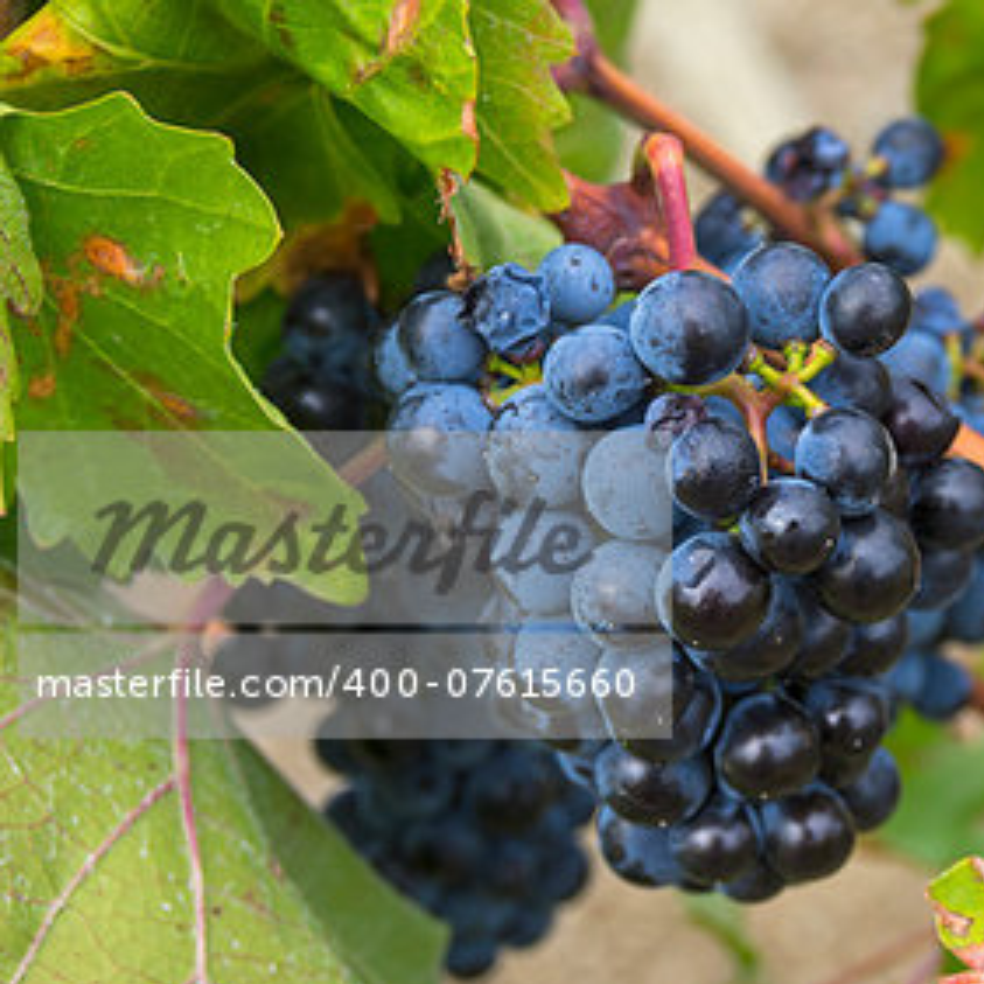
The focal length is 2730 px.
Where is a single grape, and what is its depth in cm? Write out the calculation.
Pixel: (537, 449)
Endpoints: (520, 393), (555, 506)
Size in pixels = sqrt((555 - 520)^2 + (506 - 393)^2) = 118 px
Real size: about 1.4 cm
Depth = focal length * real size / size in pixels = 2730 * 1.4 / 118 = 32.4 cm
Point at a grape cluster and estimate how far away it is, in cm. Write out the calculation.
Pixel: (730, 534)
Endpoints: (583, 246), (863, 828)
Size in pixels = sqrt((863 - 583)^2 + (828 - 246)^2) = 646 px
Real size: about 8.0 cm
Depth = focal length * real size / size in pixels = 2730 * 8.0 / 646 = 33.8 cm
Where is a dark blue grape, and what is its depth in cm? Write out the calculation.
Pixel: (691, 330)
Endpoints: (635, 313), (747, 344)
Size in pixels = sqrt((747 - 635)^2 + (344 - 313)^2) = 116 px
Real size: about 1.4 cm
Depth = focal length * real size / size in pixels = 2730 * 1.4 / 116 = 32.9 cm
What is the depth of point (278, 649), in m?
0.425
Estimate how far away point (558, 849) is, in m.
0.496
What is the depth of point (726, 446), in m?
0.323
